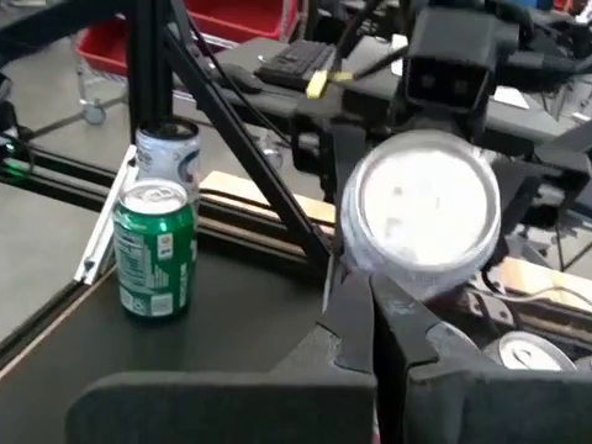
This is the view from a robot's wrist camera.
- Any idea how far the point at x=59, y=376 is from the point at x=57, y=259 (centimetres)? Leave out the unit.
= 144.7
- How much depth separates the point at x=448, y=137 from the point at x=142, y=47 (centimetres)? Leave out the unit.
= 21.7
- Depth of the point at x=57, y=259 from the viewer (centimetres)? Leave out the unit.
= 158.7
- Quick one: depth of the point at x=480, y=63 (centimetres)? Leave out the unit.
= 20.2
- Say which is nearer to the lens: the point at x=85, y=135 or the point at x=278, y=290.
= point at x=278, y=290
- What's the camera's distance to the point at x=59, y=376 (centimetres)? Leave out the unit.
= 33.0
